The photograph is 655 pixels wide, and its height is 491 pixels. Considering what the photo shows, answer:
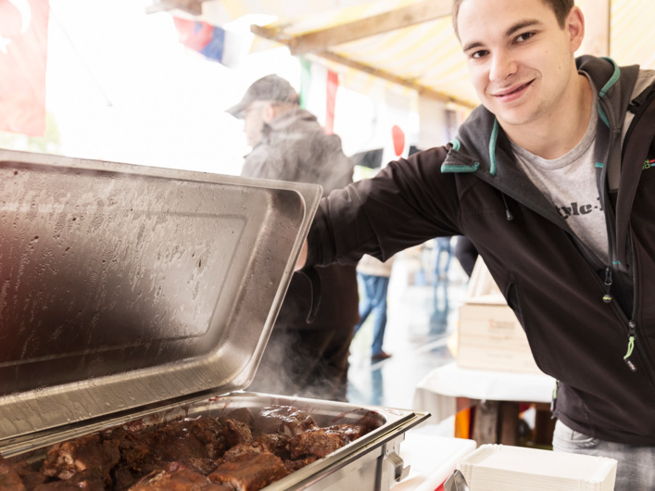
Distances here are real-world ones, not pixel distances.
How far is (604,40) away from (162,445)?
3563mm

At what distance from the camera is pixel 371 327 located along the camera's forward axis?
11304mm

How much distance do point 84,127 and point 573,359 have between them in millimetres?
2770

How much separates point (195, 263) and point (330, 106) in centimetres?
509

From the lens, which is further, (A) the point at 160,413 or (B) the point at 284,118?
(B) the point at 284,118

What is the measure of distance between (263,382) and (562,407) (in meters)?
1.39

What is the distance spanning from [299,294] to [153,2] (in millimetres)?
2209

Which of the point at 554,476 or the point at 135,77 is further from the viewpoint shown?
the point at 135,77

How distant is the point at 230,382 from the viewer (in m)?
1.79

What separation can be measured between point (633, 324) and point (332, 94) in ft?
16.7

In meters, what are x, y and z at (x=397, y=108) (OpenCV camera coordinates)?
(0.85, -1.65, 7.41)

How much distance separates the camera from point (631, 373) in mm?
1904

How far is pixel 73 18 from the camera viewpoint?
323 cm

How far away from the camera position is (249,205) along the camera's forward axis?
1649mm

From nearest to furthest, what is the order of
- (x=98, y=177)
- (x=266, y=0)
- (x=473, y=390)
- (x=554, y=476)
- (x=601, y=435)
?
(x=98, y=177)
(x=554, y=476)
(x=601, y=435)
(x=473, y=390)
(x=266, y=0)

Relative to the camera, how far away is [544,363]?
6.81ft

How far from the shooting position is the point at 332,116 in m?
6.53

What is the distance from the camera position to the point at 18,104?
261 cm

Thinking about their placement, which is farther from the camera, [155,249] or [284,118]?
[284,118]

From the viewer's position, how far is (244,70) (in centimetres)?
459

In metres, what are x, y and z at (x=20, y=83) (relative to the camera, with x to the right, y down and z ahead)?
(-1.31, -0.69, 2.60)

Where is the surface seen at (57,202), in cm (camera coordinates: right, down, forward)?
(-52, -8, 118)

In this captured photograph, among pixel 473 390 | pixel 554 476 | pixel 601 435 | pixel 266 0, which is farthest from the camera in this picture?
pixel 266 0
